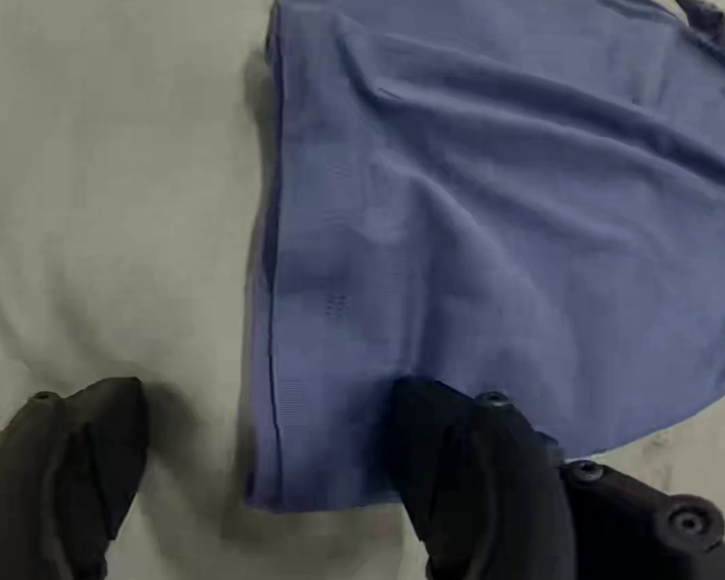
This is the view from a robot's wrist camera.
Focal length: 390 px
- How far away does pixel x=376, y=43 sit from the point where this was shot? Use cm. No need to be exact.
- 16 cm.
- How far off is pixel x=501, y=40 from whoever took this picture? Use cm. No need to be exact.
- 17 cm.
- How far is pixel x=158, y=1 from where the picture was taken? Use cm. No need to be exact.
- 12 cm.
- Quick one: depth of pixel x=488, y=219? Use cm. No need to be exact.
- 19 cm.
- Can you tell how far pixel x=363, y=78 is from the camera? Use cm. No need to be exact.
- 16 cm.
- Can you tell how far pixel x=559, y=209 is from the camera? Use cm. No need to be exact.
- 20 cm.
